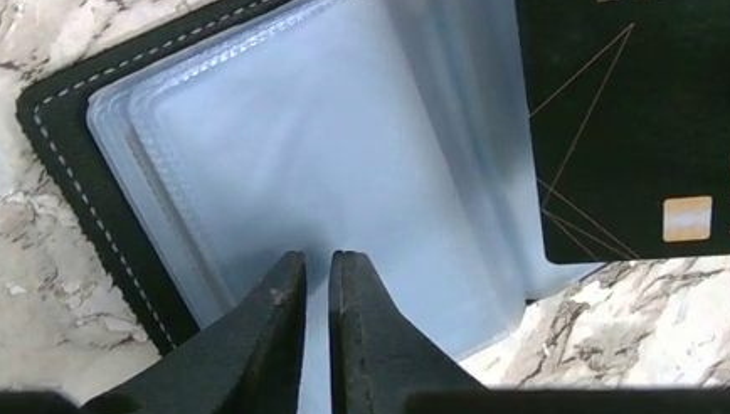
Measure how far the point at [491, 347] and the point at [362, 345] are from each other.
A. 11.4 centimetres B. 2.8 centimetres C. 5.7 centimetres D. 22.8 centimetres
A. 11.4 centimetres

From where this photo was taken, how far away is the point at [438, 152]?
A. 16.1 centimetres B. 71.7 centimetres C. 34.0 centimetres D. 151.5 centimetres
A. 16.1 centimetres

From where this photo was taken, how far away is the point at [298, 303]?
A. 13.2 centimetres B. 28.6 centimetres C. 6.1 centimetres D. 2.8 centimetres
A. 13.2 centimetres

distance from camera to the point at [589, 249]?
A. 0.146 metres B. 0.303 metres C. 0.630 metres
A. 0.146 metres

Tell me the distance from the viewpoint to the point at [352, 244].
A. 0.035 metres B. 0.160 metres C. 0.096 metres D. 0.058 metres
B. 0.160 metres

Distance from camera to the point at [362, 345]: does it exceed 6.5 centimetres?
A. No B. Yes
B. Yes

